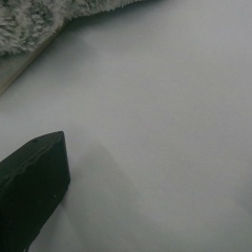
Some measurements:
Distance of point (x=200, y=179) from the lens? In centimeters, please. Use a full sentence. The depth of point (x=200, y=179) is 9.4 cm.
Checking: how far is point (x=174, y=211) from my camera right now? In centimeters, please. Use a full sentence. From where the picture was taken, point (x=174, y=211) is about 9.0 cm away.
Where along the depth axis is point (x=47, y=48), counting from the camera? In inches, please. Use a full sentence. The camera sees point (x=47, y=48) at a depth of 5.4 in.
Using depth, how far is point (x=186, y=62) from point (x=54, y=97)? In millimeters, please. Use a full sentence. A string stretched from point (x=186, y=62) to point (x=54, y=97) would measure 72 mm.
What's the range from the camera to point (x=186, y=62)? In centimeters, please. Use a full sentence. Seen from the camera, point (x=186, y=62) lies at a depth of 12.2 cm.
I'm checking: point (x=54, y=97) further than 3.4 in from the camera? Yes
